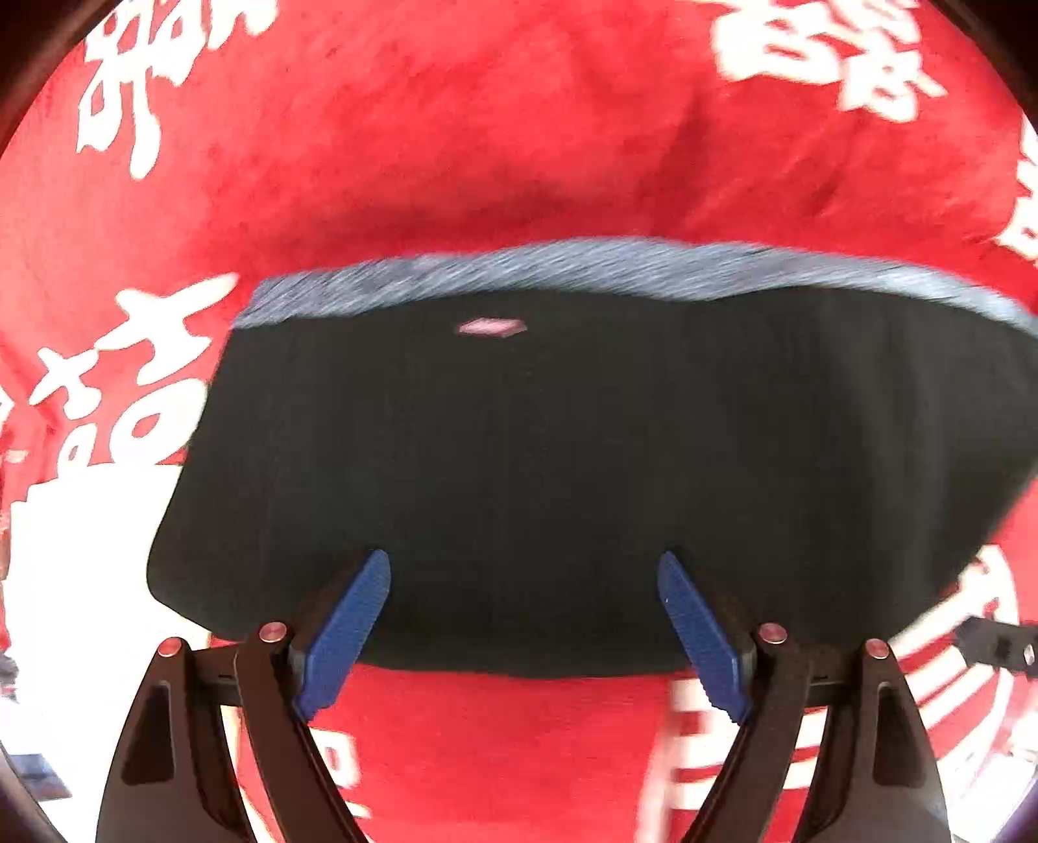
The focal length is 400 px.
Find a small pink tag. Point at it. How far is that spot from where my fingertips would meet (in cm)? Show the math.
Where the fingertips would meet: at (520, 543), depth: about 13.1 cm
Small pink tag: at (490, 328), depth: about 15.7 cm
Ahead = object depth - fingertip depth = 15.7 - 13.1 = 2.6 cm
Right of the fingertips: about -1.2 cm
Down from the fingertips: about -8.0 cm
Straight-line distance = sqrt(ahead^2 + right^2 + down^2) = sqrt(2.6^2 + (-1.2)^2 + (-8.0)^2) = 8.5 cm
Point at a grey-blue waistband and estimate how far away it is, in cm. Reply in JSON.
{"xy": [584, 270], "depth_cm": 16.2}
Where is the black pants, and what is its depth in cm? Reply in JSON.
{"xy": [519, 467], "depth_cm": 13.9}
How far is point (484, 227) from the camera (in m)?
0.170
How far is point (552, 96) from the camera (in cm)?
11.4
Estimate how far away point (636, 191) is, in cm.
15.3
